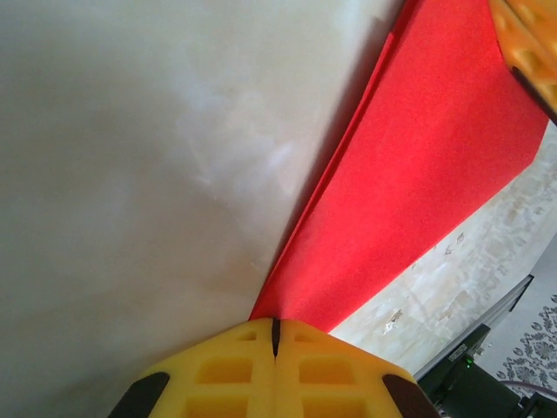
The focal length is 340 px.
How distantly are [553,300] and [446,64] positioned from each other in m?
0.651

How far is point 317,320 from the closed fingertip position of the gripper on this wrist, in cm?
1.6

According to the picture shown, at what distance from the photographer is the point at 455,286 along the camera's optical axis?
0.224 meters

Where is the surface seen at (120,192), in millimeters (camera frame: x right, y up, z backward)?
(-22, 3, -50)

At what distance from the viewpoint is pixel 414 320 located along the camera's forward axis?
0.643ft

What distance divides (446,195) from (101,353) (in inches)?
4.35

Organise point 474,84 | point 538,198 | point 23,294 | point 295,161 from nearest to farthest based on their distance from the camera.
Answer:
1. point 23,294
2. point 295,161
3. point 474,84
4. point 538,198

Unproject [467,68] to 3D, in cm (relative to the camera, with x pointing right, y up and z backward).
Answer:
(5.3, 3.9, -9.2)

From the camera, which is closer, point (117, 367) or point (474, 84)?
point (117, 367)

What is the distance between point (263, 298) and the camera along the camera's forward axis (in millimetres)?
85

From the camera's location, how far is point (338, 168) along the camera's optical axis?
7.8 centimetres

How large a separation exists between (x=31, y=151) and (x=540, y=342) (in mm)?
750

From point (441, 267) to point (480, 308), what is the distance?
0.221 meters

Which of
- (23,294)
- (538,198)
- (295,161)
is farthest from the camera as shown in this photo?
(538,198)

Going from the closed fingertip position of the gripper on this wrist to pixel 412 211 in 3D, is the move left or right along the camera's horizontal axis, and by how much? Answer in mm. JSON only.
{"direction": "right", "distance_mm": 43}

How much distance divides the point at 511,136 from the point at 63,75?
0.461ft

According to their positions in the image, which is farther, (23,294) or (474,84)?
(474,84)

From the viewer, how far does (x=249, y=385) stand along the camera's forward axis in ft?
0.199

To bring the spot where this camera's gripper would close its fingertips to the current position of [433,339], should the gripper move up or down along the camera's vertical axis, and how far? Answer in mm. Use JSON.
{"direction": "down", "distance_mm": 64}

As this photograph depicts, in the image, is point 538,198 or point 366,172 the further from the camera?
point 538,198

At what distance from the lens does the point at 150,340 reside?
0.068m

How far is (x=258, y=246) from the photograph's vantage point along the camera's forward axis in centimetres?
7.6

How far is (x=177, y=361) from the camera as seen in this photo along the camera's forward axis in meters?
0.068

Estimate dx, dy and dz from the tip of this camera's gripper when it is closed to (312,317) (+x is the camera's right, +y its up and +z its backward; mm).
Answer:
(11, 3, -7)

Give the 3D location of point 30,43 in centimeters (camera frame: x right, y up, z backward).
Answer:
(-2.6, 1.8, -3.6)

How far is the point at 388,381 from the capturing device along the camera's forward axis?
6.1 cm

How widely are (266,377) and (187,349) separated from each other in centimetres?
2.1
